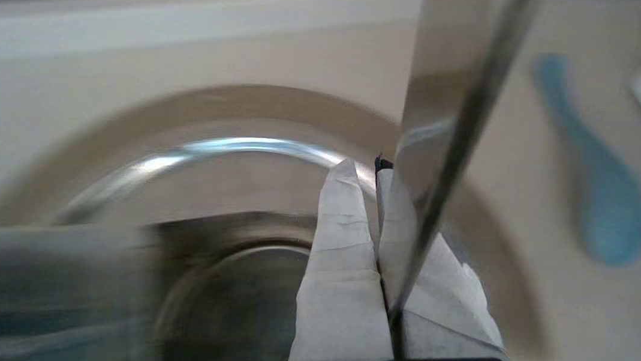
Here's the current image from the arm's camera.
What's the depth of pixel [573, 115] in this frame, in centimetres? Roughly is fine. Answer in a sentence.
Pixel [573, 115] has a depth from the camera of 26 cm.

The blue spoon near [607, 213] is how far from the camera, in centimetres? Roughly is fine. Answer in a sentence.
Seen from the camera, the blue spoon near [607, 213] lies at a depth of 23 cm.

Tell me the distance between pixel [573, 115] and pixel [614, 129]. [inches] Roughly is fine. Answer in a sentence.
Measured point to point, pixel [573, 115] and pixel [614, 129] are 1 in apart.

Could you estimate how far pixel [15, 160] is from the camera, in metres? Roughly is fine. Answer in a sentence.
Along the camera's viewing axis, pixel [15, 160] is 0.22 m out.

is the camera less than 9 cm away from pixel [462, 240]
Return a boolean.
false

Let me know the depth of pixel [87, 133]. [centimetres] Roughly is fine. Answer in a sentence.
The distance between the lens and pixel [87, 133] is 22 cm.

